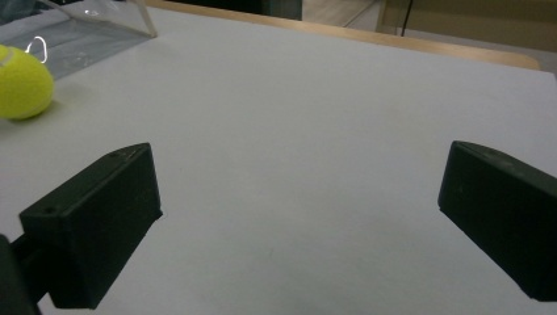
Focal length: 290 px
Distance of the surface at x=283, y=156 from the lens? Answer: 0.233 metres.
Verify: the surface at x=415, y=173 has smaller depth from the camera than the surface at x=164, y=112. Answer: Yes.
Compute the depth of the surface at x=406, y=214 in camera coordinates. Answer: 0.187 metres.
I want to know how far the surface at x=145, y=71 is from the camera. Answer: 0.354 metres.
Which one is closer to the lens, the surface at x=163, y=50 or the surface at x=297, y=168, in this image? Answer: The surface at x=297, y=168.
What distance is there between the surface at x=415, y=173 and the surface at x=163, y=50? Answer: 0.361 metres.
